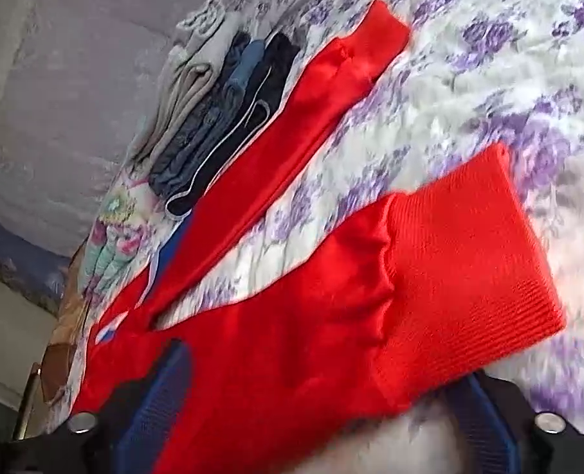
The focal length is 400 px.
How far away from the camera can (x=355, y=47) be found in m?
0.284

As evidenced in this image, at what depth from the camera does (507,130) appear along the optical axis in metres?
0.131

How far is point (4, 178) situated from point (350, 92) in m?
1.373

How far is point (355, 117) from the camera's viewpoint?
0.257 metres

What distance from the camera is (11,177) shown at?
1124 mm

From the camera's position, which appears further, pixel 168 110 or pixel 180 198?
pixel 180 198

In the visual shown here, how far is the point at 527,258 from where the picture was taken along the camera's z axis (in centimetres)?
8.9

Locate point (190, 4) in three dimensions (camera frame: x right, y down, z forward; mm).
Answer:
(-236, -520, 758)

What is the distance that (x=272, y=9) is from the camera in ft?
2.076

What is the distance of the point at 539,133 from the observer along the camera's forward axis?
117 millimetres

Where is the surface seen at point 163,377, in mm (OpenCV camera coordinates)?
(-35, 37, 97)

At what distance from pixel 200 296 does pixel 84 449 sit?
10.51 inches

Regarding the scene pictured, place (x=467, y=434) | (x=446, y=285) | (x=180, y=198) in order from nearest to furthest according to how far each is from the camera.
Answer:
(x=467, y=434), (x=446, y=285), (x=180, y=198)

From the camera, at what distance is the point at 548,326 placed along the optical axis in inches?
3.08

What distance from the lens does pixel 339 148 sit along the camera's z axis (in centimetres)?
25.4

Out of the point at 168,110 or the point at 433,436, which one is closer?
the point at 433,436

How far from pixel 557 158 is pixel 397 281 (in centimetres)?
6.8

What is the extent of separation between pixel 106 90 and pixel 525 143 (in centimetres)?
107.4

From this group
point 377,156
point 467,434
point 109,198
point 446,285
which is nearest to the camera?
point 467,434

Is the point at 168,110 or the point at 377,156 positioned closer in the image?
the point at 377,156

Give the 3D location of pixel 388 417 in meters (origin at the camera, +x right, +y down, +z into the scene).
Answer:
(0.031, 0.059, 0.117)

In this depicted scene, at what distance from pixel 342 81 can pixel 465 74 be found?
119 mm

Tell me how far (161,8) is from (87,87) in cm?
32.6
